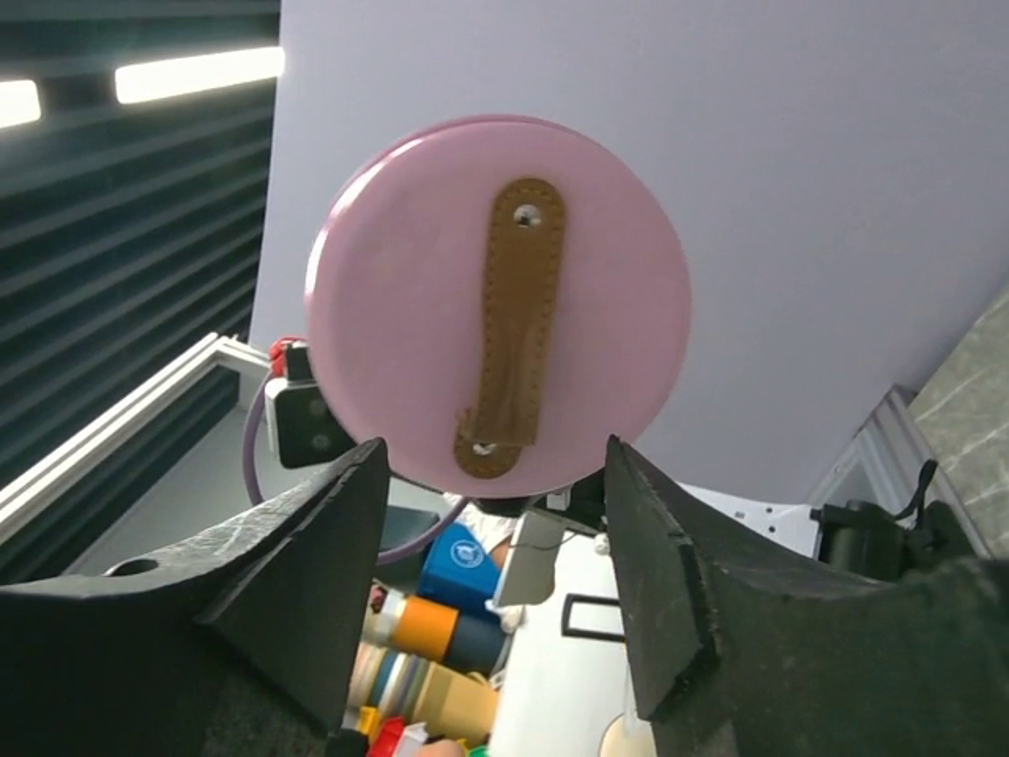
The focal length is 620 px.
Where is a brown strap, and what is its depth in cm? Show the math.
Location: (498, 426)
Edges: (489, 478), (537, 179)
Apparent size = √((537 - 489)² + (478 - 179)²) = 303 px
True size ≈ 8.2 cm
Depth = focal length · true size / apparent size = 620 · 8.2 / 303 = 16.8 cm
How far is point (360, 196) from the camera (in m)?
0.152
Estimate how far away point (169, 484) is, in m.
3.289
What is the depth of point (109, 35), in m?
2.329
